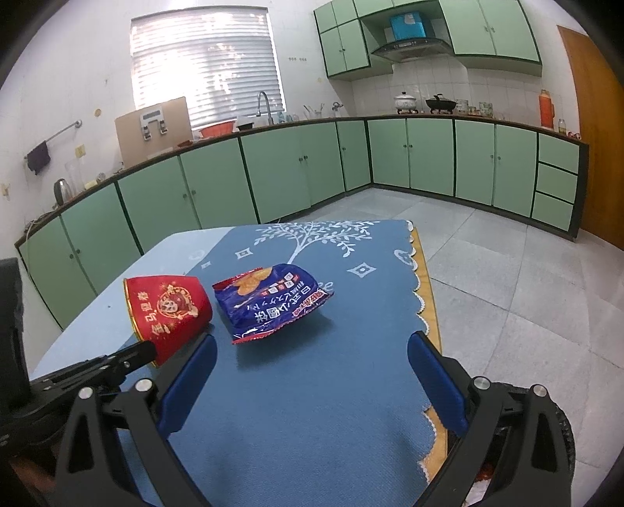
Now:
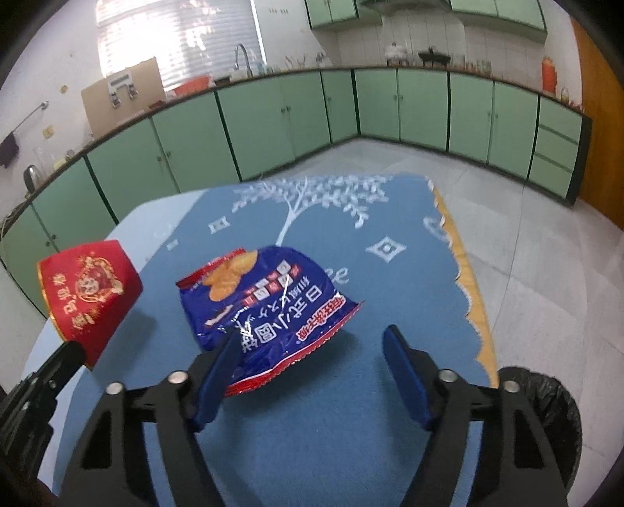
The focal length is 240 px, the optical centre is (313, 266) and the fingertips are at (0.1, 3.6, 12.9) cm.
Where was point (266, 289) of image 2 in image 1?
[276, 288]
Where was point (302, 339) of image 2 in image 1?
[295, 315]
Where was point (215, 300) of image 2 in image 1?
[241, 294]
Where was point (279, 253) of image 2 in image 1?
[286, 268]
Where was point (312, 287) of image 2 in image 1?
[305, 287]
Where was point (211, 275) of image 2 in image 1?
[239, 281]
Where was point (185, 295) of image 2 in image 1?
[219, 292]
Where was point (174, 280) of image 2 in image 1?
[210, 284]
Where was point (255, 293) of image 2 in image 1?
[269, 290]
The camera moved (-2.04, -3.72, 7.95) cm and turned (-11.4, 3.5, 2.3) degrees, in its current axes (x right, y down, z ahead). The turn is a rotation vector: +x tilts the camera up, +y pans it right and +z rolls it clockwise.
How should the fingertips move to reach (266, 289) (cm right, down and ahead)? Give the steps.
In image 1: (276, 288)
Lens distortion: small
With the camera's turn undone = (276, 288) rotated by (11.4, -3.5, -2.3) degrees = (261, 242)
Disparity in y = 242 - 289 = -47 px
Pixels from centre = 242 - 266 = -24 px
Depth = (focal length * move down - pixels from centre * move ahead) / disparity = (240 * (-3.72) - (-24) * 7.95) / (-47) = (-892.8 - (-190.8)) / (-47) = -702 / (-47) = 14.9 cm
Right of the camera = (x - centre x) * depth / focal length = (266 - 313) * 14.9 / 240 = -2.9 cm
Down from the camera = (y - centre y) * depth / focal length = (289 - 266) * 14.9 / 240 = 1.4 cm
From the fingertips = (right, down, depth) - fingertips = (-2.9, 1.4, 14.9) - (0.1, 3.6, 12.9) = (-3.0, -2.2, 2.0) cm
Between the fingers? no
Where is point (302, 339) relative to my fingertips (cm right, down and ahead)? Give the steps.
In image 1: (295, 315)
Lens distortion: small
With the camera's turn undone = (295, 315) rotated by (11.4, -3.5, -2.3) degrees = (282, 268)
Disparity in y = 268 - 339 = -71 px
Pixels from centre = 268 - 266 = 2 px
Depth = (focal length * move down - pixels from centre * move ahead) / disparity = (240 * (-3.72) - 2 * 7.95) / (-71) = (-892.8 - 15.9) / (-71) = -908.7 / (-71) = 12.8 cm
Right of the camera = (x - centre x) * depth / focal length = (302 - 313) * 12.8 / 240 = -0.6 cm
Down from the camera = (y - centre y) * depth / focal length = (339 - 266) * 12.8 / 240 = 3.9 cm
From the fingertips = (right, down, depth) - fingertips = (-0.6, 3.9, 12.8) - (0.1, 3.6, 12.9) = (-0.7, 0.3, -0.1) cm
Between the fingers? yes
